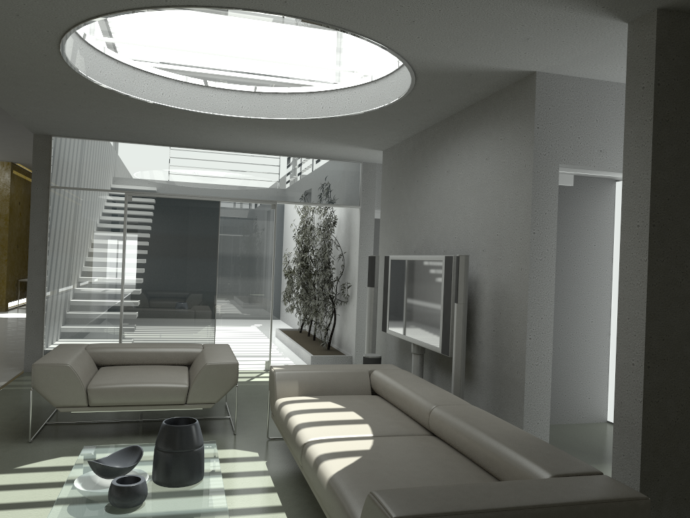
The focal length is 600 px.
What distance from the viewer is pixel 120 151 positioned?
277 inches

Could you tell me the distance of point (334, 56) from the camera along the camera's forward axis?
4.62 meters

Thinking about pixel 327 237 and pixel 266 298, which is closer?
pixel 266 298

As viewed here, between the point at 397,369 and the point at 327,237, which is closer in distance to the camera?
the point at 397,369

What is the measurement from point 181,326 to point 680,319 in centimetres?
557

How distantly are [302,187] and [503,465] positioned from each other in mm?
5423

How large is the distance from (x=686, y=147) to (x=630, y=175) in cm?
29

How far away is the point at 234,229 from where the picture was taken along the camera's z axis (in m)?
7.34

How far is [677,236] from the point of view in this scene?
2999 mm

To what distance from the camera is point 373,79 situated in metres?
5.07

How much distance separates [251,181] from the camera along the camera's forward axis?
24.4ft

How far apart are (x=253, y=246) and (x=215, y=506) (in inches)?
188

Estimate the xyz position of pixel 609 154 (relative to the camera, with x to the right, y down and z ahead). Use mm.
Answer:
(1823, -722, 4119)

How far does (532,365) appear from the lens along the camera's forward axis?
3972mm

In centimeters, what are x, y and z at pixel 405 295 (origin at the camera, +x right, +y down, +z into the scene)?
(56, 34, 550)

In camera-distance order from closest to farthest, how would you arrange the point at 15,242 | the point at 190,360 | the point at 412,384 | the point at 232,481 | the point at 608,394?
the point at 232,481 < the point at 412,384 < the point at 608,394 < the point at 190,360 < the point at 15,242

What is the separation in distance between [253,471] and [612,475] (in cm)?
216

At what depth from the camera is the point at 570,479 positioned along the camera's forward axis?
233 cm

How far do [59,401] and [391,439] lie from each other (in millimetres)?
2553

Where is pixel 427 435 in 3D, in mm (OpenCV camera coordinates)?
(478, 1021, 3462)

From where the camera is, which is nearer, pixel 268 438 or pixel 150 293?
pixel 268 438

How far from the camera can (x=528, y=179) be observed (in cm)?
400

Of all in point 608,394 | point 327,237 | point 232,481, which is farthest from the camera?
point 327,237
